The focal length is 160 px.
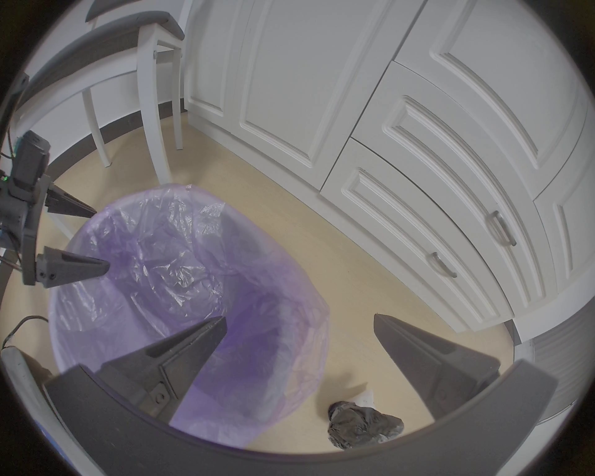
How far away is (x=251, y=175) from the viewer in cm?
53.6

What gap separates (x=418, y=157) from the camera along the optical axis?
0.25 metres

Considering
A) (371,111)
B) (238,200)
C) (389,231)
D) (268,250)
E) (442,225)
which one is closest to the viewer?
(268,250)

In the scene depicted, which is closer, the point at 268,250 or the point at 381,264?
the point at 268,250

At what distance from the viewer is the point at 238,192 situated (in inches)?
18.83

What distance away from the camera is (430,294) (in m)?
0.42

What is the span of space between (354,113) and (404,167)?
0.15m

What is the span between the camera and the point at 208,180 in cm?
46.7

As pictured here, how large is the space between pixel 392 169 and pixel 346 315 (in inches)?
14.06

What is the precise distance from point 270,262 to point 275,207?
1.244ft

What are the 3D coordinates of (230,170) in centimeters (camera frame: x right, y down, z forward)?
(-23.7, -24.0, 52.1)

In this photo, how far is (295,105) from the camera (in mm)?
326

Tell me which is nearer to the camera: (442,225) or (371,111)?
(371,111)

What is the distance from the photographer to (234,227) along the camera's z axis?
0.447 feet

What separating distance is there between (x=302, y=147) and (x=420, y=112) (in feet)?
0.95

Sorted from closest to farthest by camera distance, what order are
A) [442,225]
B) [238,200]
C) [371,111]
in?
[371,111], [442,225], [238,200]

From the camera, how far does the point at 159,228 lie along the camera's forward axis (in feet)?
0.43

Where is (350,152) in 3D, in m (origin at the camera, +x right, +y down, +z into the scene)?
(0.122, -0.197, 0.334)

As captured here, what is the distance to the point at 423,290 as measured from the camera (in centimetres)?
43.7

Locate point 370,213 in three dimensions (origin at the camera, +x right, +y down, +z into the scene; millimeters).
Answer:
(193, -65, 400)

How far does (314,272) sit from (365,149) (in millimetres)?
318

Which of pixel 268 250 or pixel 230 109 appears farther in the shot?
pixel 230 109

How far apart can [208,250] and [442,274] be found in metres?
0.55
